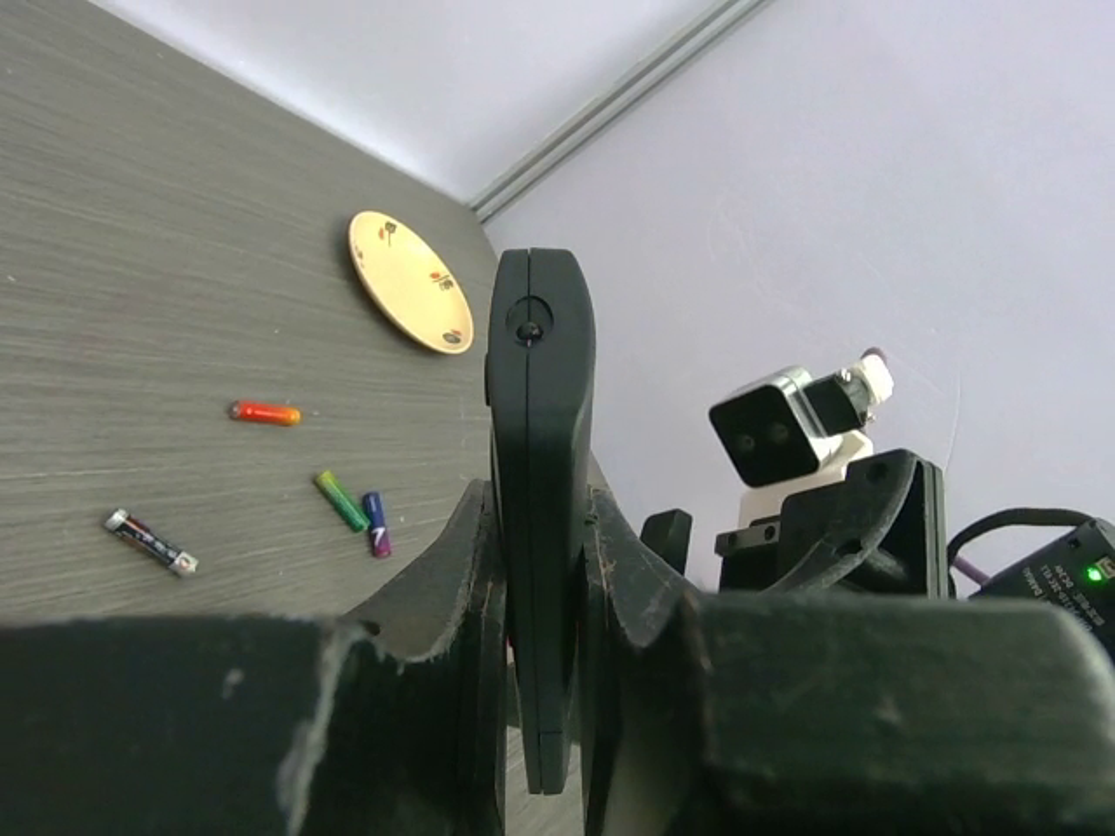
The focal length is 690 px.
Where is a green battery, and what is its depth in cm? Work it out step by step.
Position in the image: (326, 483)
Edge pixels: (321, 475), (364, 529)
Apparent size = sqrt((364 - 321)^2 + (529 - 475)^2) = 69 px
Physical size: about 4.2 cm
Depth = focal length * physical size / apparent size = 690 * 4.2 / 69 = 42.0 cm
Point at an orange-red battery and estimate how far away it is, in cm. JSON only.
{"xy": [246, 410], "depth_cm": 38.9}
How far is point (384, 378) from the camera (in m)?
0.535
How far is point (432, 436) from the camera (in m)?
0.549
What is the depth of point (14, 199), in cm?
34.5
